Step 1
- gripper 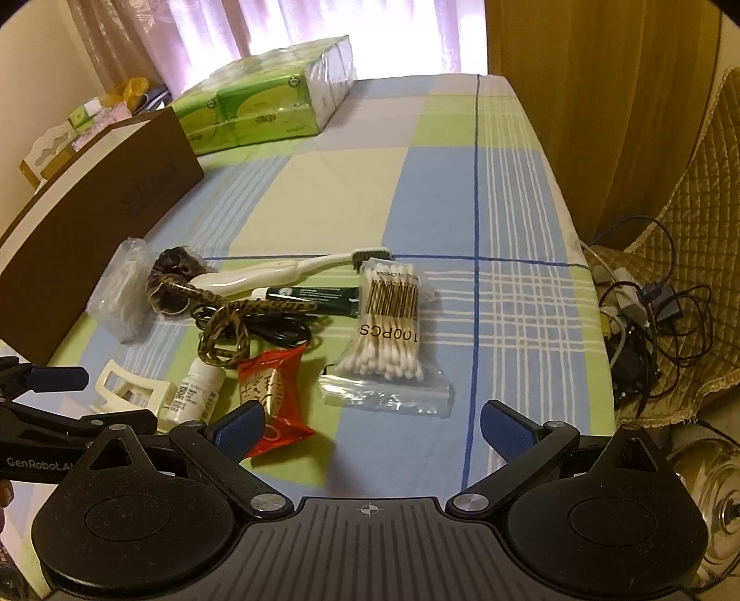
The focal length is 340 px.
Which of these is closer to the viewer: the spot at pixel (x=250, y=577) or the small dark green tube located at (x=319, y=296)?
the spot at pixel (x=250, y=577)
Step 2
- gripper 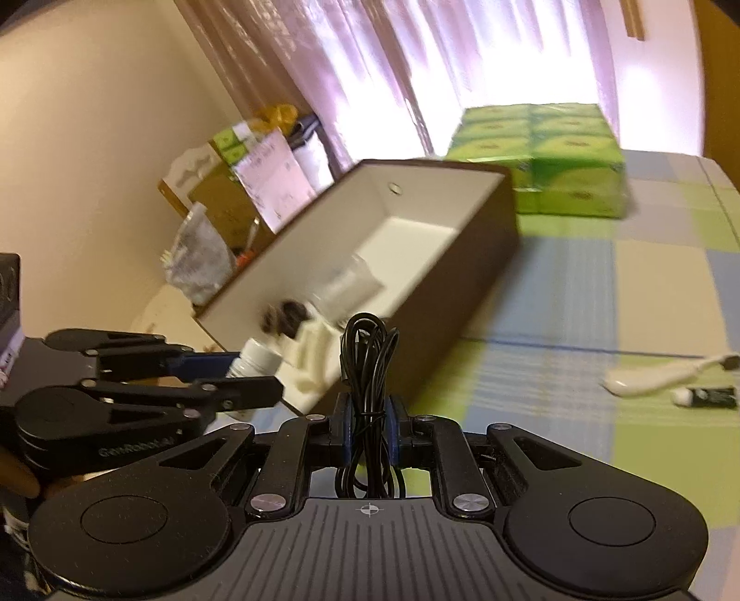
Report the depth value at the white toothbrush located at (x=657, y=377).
23.5 cm
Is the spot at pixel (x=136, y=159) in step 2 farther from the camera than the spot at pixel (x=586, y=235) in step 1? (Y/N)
Y
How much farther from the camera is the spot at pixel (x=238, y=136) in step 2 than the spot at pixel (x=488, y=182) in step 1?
89.7 cm
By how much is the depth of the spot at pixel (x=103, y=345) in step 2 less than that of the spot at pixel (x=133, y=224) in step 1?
18.8 cm
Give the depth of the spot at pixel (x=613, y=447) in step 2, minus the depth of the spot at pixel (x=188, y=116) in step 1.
-17.0 cm
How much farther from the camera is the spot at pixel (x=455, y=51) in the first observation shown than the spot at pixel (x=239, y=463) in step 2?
85.8 cm
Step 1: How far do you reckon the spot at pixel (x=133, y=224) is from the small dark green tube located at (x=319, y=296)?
28.8 cm
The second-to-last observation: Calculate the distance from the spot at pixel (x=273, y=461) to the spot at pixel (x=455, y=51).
134.1 cm
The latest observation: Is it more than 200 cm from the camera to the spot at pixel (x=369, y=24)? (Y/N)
N
